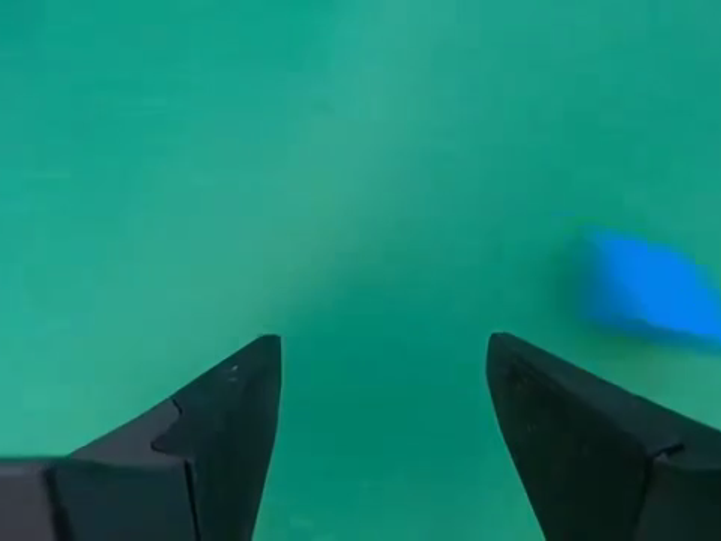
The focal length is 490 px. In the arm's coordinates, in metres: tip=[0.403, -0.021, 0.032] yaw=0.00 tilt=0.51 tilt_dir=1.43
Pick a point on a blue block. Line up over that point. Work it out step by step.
Blue block: pixel (654, 298)
Where the gripper would land: (366, 358)
Gap right in the picture ≈ 0.070 m
Gap up in the picture ≈ 0.015 m
Picture right, in the arm's axes = (cos(yaw), sin(yaw)) = (cos(0.00), sin(0.00)) = (1.000, 0.000)
Picture up, in the arm's axes = (-sin(yaw), cos(yaw)) = (0.000, 1.000)
Move = gap right * picture right + gap up * picture up = 0.070 * (1.000, 0.000) + 0.015 * (0.000, 1.000) = (0.070, 0.015) m
New position = tip + move = (0.403, -0.021) + (0.070, 0.015) = (0.473, -0.006) m
Distance to move = sqrt(0.070^2 + 0.015^2) = 0.072 m
Already lined up (within 0.02 m)? 0.072 >= 0.02, so no
